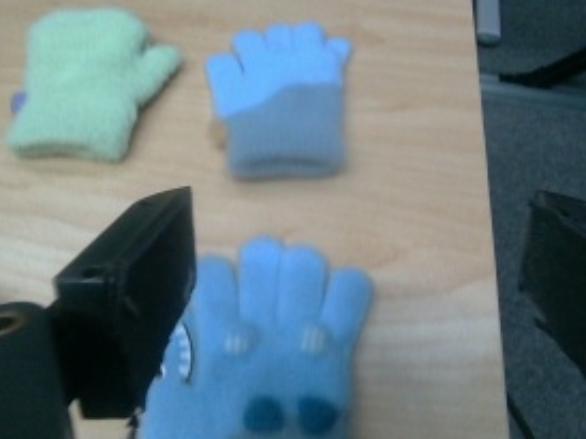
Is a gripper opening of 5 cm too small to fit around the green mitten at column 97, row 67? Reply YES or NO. YES
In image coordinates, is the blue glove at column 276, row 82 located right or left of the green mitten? Right
